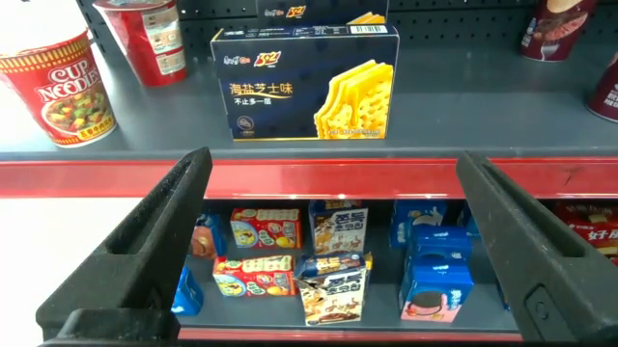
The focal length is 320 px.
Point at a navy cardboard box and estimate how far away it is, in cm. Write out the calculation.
Pixel: (304, 82)
Edge pixels: (220, 84), (393, 81)
Size in the image = sqrt((393 - 220)^2 + (84 - 81)^2) = 173 px
Real size ≈ 16.1 cm
Distance from the camera = focal length * real size / size in the image = 320 * 16.1 / 173 = 29.8 cm
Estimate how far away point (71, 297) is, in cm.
6.8
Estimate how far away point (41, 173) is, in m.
0.34
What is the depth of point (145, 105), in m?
0.40
